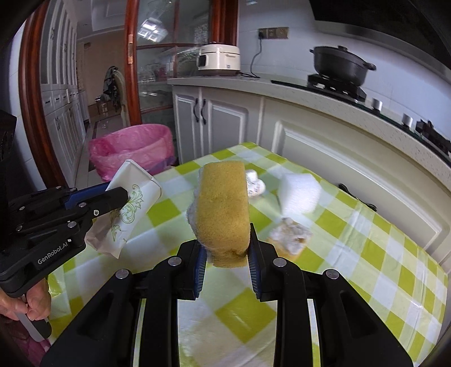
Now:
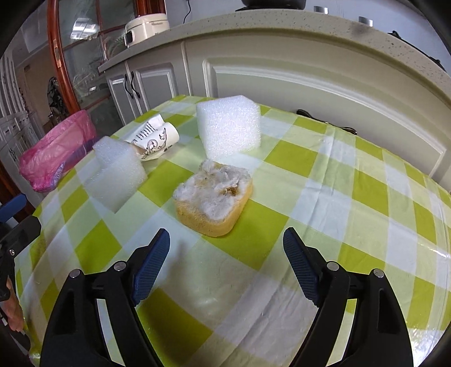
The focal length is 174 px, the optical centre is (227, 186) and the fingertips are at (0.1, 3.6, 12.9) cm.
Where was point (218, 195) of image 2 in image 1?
[293, 240]
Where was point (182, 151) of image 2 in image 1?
[262, 201]
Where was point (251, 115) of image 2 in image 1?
[316, 193]
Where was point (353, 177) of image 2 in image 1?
[364, 243]
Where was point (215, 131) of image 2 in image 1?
[294, 198]
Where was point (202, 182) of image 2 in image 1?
[284, 231]
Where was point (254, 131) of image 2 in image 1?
[314, 202]
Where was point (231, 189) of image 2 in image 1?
[300, 239]
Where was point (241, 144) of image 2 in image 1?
[304, 208]
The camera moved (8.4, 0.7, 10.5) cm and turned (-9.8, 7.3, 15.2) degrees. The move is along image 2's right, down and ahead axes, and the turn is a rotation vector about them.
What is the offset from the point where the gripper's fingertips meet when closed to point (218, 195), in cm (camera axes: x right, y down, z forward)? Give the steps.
Match in image 1: (293, 240)
Lens distortion: too large to triangulate
Depth ≈ 13.6 cm
Right of the camera = (x - centre x) * depth / focal length = (218 - 227) * 13.6 / 174 = -0.7 cm
Down from the camera = (y - centre y) * depth / focal length = (195 - 186) * 13.6 / 174 = 0.7 cm
Offset = (right, down, depth) - fingertips = (-0.7, 0.7, 13.6) - (0.1, 3.6, 12.9) = (-0.8, -2.9, 0.7) cm
Between the fingers? no
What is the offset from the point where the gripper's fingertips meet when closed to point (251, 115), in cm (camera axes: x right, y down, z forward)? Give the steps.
Match in image 1: (316, 193)
Lens distortion: too large to triangulate
Depth ≈ 18.0 cm
Right of the camera ≈ 2.7 cm
Down from the camera ≈ -7.7 cm
Offset = (right, down, depth) - fingertips = (2.7, -7.7, 18.0) - (0.1, 3.6, 12.9) = (2.6, -11.3, 5.1) cm
Between the fingers? no
